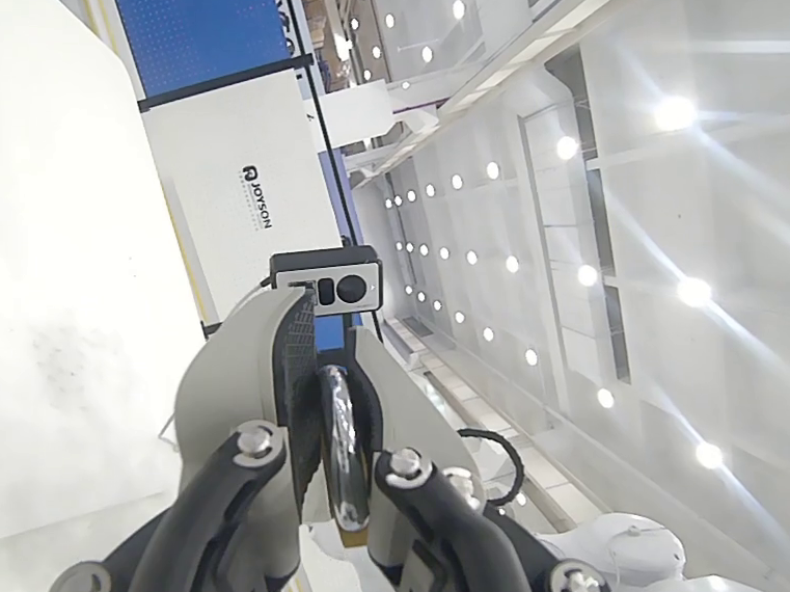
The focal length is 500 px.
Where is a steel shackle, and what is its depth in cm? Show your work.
Location: (336, 442)
Opposite edges: (335, 366), (354, 533)
Size in pixels = sqrt((354 - 335)**2 + (533 - 366)**2) = 168 px
Physical size ~ 3.6 cm
Depth = focal length * physical size / size in pixels = 500 * 3.6 / 168 = 10.7 cm
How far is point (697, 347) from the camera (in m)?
4.212
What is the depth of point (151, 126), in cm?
311.0
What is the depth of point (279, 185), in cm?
322.4
